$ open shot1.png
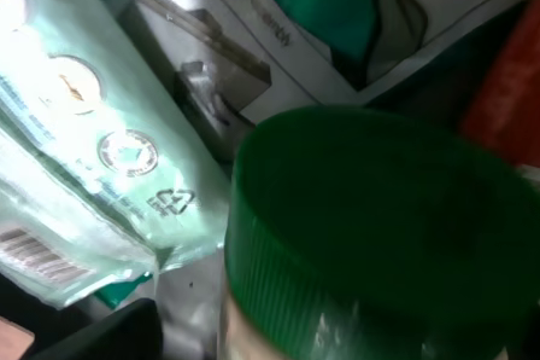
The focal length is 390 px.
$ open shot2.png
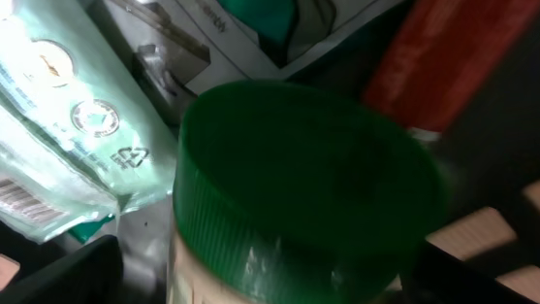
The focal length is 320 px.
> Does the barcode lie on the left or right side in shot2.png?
left
